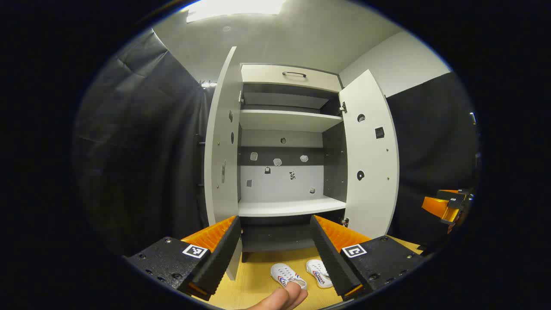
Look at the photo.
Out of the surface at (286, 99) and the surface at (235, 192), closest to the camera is the surface at (235, 192).
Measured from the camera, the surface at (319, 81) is 0.533 m away.
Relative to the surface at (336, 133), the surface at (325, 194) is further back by 0.110 m.
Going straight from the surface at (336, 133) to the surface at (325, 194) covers 0.390 m.
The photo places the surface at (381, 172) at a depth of 0.318 m.
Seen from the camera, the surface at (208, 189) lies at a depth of 0.202 m.
